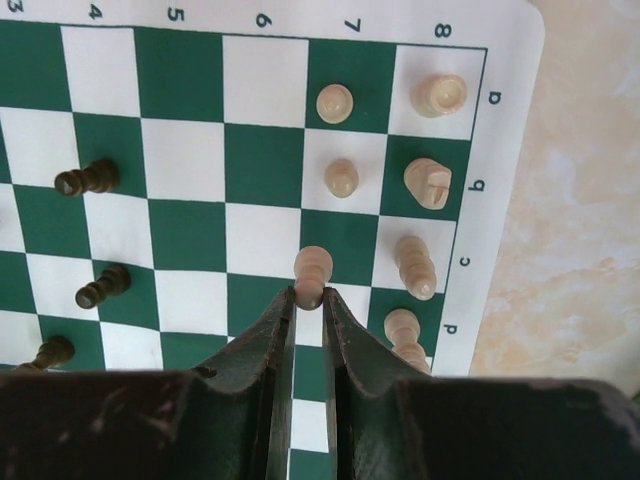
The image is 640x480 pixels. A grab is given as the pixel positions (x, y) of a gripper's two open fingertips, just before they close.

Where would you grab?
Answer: [[384, 169], [459, 186]]

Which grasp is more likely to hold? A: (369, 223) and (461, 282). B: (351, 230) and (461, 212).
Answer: A

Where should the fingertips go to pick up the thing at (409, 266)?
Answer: [[374, 271], [450, 243]]

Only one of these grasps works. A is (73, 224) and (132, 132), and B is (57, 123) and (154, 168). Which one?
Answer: A

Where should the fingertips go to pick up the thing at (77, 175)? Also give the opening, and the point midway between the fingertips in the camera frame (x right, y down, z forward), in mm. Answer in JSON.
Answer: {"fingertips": [[84, 139], [112, 213]], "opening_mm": 35, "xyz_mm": [-104, -31, 183]}

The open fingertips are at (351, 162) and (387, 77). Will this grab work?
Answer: No

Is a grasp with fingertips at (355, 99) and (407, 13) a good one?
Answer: No

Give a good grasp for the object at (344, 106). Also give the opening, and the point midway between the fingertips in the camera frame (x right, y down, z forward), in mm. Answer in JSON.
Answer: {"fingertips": [[317, 145], [356, 61]], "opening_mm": 38, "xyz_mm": [7, -59, 166]}

